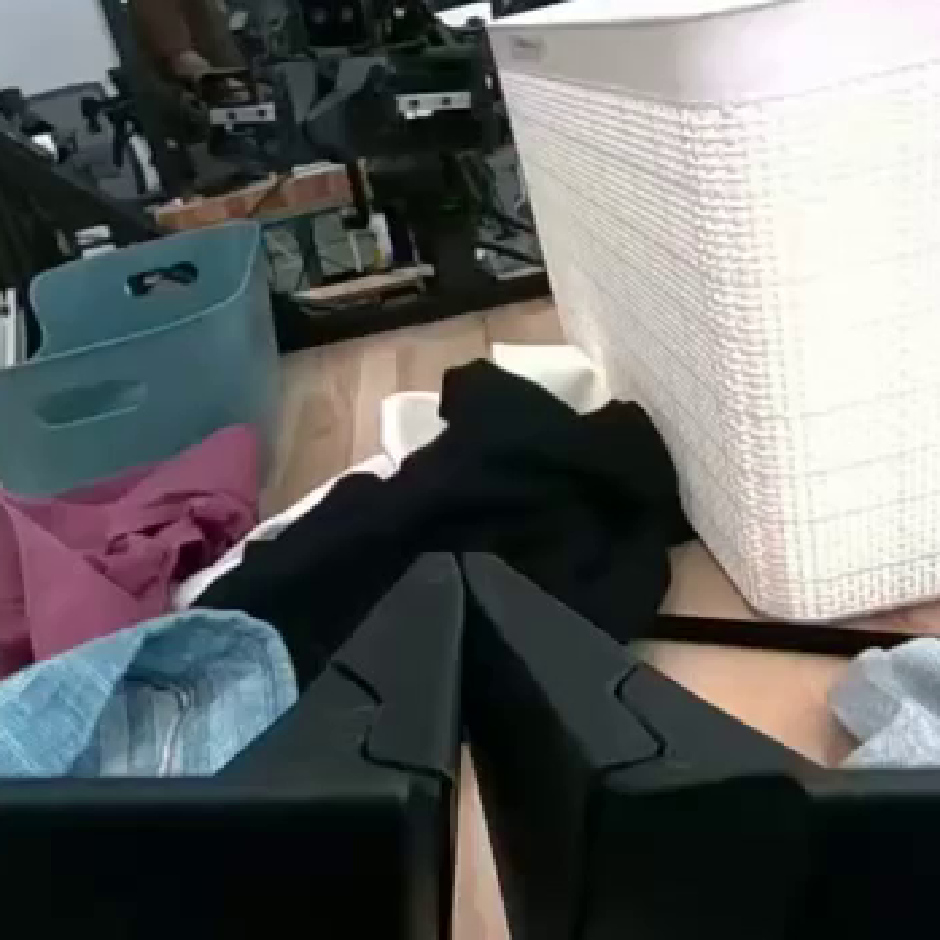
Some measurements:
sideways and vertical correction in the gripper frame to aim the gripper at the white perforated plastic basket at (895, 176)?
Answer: 0.129 m to the right and 0.044 m up
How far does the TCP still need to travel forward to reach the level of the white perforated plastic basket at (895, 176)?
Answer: 0.158 m
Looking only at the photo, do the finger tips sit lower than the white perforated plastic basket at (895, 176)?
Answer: yes
